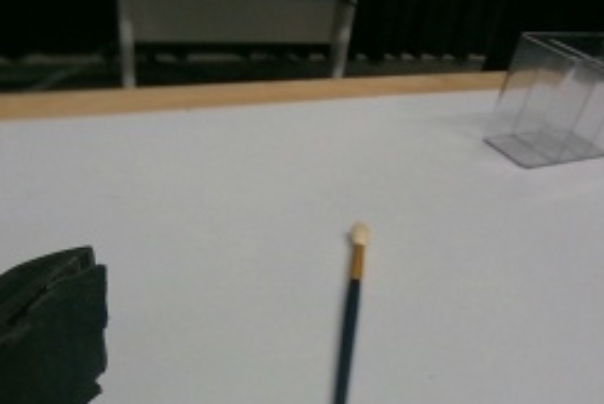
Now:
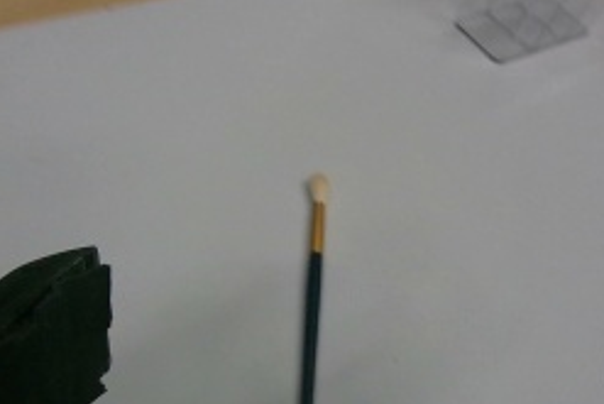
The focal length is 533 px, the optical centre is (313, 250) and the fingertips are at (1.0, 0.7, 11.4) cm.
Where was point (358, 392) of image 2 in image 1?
[392, 399]
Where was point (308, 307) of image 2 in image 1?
[345, 321]
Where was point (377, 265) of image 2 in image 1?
[414, 298]
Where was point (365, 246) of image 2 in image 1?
[402, 282]
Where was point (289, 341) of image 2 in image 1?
[325, 348]
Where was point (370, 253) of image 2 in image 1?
[407, 288]
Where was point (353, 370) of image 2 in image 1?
[386, 376]
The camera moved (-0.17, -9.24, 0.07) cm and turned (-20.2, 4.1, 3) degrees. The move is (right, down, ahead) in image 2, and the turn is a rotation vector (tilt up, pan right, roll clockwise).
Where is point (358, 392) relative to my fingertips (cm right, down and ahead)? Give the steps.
Match in image 1: (392, 399)
Lens distortion: small
Corrected for the turn = (392, 399) rotated by (20.2, -4.1, -3) degrees = (354, 204)
Disparity in y = 204 - 392 = -188 px
Pixels from centre = 204 - 250 = -46 px
Depth = (focal length * move down - pixels from centre * move ahead) / disparity = (533 * (-9.24) - (-46) * 0.07) / (-188) = (-4924.92 - (-3.22)) / (-188) = -4921.7 / (-188) = 26.2 cm
Right of the camera = (x - centre x) * depth / focal length = (358 - 313) * 26.2 / 533 = 2.2 cm
Down from the camera = (y - centre y) * depth / focal length = (392 - 250) * 26.2 / 533 = 7.0 cm
Offset = (right, down, depth) - fingertips = (2.2, 7.0, 26.2) - (1.0, 0.7, 11.4) = (1.2, 6.3, 14.8) cm
If I closed now, would that point be between the fingertips? no
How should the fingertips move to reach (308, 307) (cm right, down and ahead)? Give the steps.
Match in image 1: (345, 321)
Lens distortion: small
Corrected for the turn = (345, 321) rotated by (20.2, -4.1, -3) degrees = (305, 130)
Disparity in y = 130 - 307 = -177 px
Pixels from centre = 130 - 250 = -120 px
Depth = (focal length * move down - pixels from centre * move ahead) / disparity = (533 * (-9.24) - (-120) * 0.07) / (-177) = (-4924.92 - (-8.4)) / (-177) = -4916.52 / (-177) = 27.8 cm
Right of the camera = (x - centre x) * depth / focal length = (308 - 313) * 27.8 / 533 = -0.3 cm
Down from the camera = (y - centre y) * depth / focal length = (307 - 250) * 27.8 / 533 = 3.0 cm
Offset = (right, down, depth) - fingertips = (-0.3, 3.0, 27.8) - (1.0, 0.7, 11.4) = (-1.3, 2.3, 16.4) cm
If I closed now, would that point be between the fingertips? no
